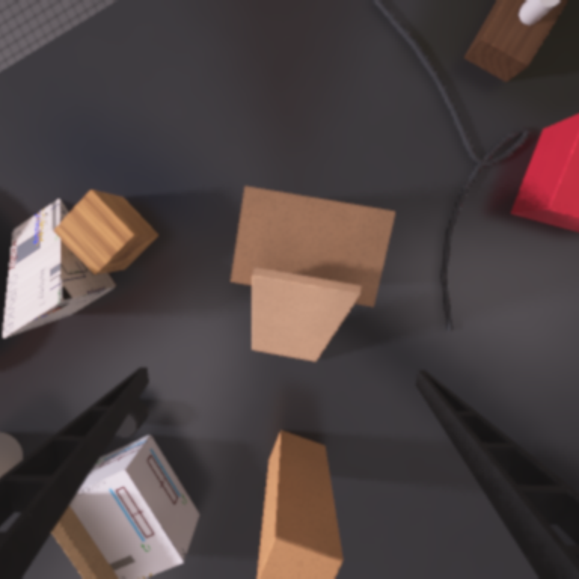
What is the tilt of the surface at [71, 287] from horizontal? 90°
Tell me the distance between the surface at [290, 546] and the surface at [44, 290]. 21 cm
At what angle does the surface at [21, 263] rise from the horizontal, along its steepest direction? 38°
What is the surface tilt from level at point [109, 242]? 0°
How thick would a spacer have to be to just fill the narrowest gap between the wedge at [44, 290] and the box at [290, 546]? 18 cm
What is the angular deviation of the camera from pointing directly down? 9°
